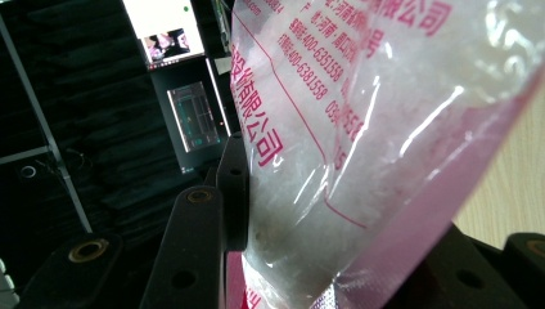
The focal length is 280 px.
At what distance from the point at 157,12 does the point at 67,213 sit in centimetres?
193.2

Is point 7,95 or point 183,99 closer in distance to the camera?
point 183,99

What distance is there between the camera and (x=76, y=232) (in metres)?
2.49

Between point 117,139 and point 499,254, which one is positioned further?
point 117,139

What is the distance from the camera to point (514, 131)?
205 mm

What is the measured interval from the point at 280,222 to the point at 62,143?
9.503ft

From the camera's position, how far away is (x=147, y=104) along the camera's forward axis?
2.33 metres

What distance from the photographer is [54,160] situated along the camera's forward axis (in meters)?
2.34

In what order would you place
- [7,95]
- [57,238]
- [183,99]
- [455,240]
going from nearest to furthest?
[455,240] → [183,99] → [7,95] → [57,238]

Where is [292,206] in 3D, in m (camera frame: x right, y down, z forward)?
(0.006, 0.015, 0.079)

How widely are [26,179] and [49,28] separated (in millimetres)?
1258

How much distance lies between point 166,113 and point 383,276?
1.94 meters

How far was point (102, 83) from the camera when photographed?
89.98 inches

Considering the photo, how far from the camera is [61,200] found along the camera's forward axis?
241.6 centimetres

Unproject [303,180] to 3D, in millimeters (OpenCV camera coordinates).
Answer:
(9, 7, 79)

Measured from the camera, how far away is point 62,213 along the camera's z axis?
8.010 ft

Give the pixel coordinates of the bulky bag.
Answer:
(386,129)

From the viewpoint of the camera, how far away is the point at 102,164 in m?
2.41
